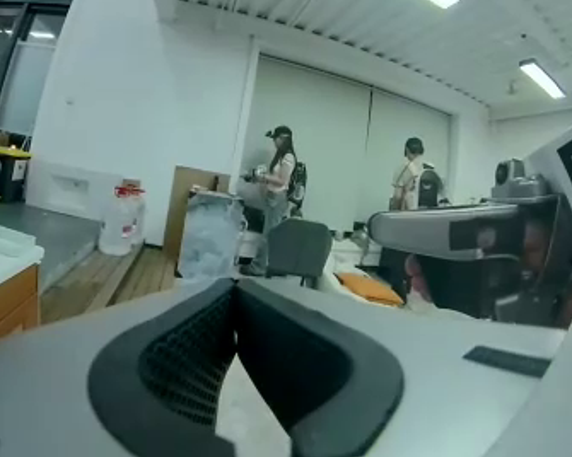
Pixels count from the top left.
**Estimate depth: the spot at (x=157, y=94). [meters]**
roughly 2.213 meters

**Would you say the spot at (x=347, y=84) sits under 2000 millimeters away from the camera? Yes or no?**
no

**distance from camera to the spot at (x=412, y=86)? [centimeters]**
roughly 330.2 centimeters

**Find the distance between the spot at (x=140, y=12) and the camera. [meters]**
roughly 1.873 meters

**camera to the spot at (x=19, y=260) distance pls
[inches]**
roughly 14.2 inches

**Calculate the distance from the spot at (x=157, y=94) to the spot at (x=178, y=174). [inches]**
roughly 35.7 inches

